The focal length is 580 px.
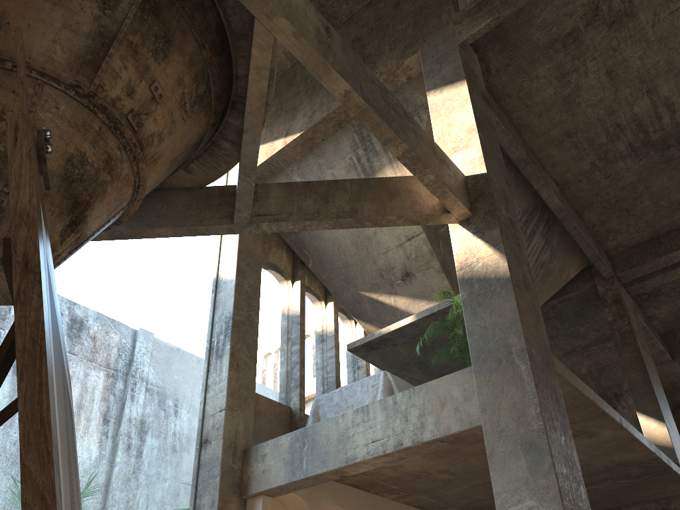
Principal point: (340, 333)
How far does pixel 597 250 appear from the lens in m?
12.7

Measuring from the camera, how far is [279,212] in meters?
6.95

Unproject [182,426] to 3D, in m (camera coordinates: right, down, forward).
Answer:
(-13.81, 8.12, 51.11)

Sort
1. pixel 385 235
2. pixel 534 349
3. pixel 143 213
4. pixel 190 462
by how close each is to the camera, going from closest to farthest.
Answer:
pixel 534 349, pixel 143 213, pixel 385 235, pixel 190 462

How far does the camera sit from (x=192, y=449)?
2061 inches

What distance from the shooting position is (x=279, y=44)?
1119cm

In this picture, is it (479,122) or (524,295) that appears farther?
(479,122)

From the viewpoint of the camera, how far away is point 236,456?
844 cm

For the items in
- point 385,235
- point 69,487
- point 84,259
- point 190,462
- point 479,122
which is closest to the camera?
point 69,487

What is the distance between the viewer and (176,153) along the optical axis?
563 cm

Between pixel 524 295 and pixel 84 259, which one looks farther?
pixel 84 259

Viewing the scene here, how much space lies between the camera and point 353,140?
10.1m

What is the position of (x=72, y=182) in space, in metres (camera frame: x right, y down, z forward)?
(-2.04, -1.15, 4.44)

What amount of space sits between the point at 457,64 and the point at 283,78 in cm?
458

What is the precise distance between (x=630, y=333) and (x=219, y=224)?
9611mm

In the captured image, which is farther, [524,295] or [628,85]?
[628,85]

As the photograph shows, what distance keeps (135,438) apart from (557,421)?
4718 centimetres

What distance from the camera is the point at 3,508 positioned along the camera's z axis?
40784 mm

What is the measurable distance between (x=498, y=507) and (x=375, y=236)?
19.9ft

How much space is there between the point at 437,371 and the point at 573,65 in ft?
18.7

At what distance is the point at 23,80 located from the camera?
1069mm

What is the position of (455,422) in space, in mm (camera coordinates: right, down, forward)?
(1270, 966, 6398)

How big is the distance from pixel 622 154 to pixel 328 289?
6.14m
